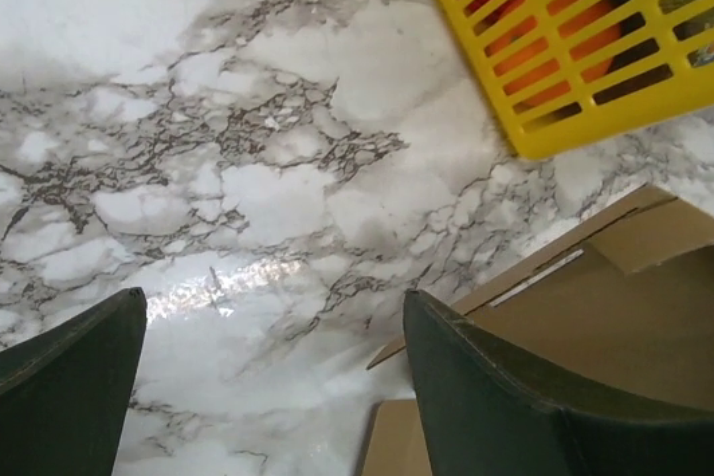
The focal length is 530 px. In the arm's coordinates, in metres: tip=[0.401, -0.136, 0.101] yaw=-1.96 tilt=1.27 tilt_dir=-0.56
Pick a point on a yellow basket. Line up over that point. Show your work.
Yellow basket: at (581, 8)
Spot straight below the gripper: (183, 341)
Offset right in the image ≈ 0.179 m
Offset up in the image ≈ 0.179 m
Image right, in the arm's axes = (cos(yaw), sin(yaw)) = (cos(-1.96), sin(-1.96)) = (-0.379, -0.925)
Image up, in the arm's axes = (-sin(yaw), cos(yaw)) = (0.925, -0.379)
Move = offset right × image right + offset up × image up = 0.179 × (-0.379, -0.925) + 0.179 × (0.925, -0.379) = (0.098, -0.233) m
Target = tip + move = (0.401, -0.136) + (0.098, -0.233) = (0.499, -0.369) m
Length of the move = √(0.098² + (-0.233)²) = 0.253 m
Lined up before the move (within 0.02 m)? 0.253 ≥ 0.02, so no
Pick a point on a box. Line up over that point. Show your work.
Box: at (615, 302)
Spot straight below the gripper: (183, 341)
Offset right in the image ≈ 0.193 m
Offset up in the image ≈ 0.023 m
Image right, in the arm's axes = (cos(yaw), sin(yaw)) = (cos(-1.96), sin(-1.96)) = (-0.379, -0.925)
Image up, in the arm's axes = (-sin(yaw), cos(yaw)) = (0.925, -0.379)
Move = offset right × image right + offset up × image up = 0.193 × (-0.379, -0.925) + 0.023 × (0.925, -0.379) = (-0.052, -0.187) m
Target = tip + move = (0.401, -0.136) + (-0.052, -0.187) = (0.349, -0.323) m
Length of the move = √((-0.052)² + (-0.187)²) = 0.194 m
Lined up before the move (within 0.02 m)? 0.194 ≥ 0.02, so no
